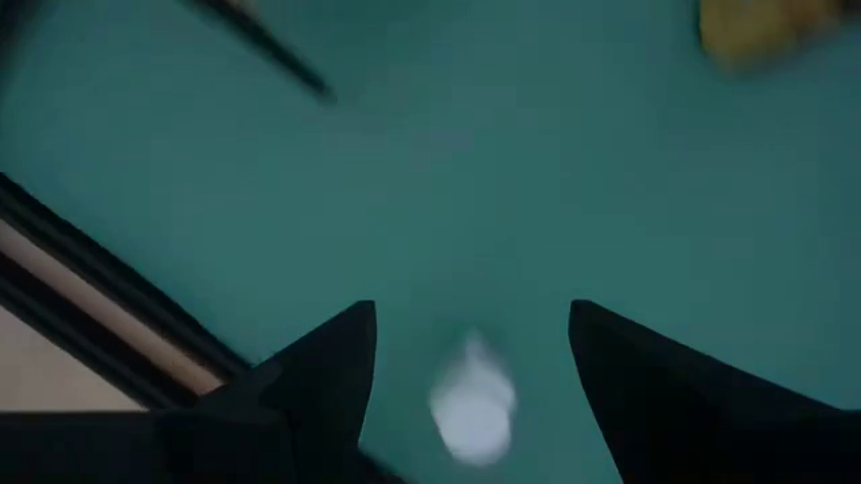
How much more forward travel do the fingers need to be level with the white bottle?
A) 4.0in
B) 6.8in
B
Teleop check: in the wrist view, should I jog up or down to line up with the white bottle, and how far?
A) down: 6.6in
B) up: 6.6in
A
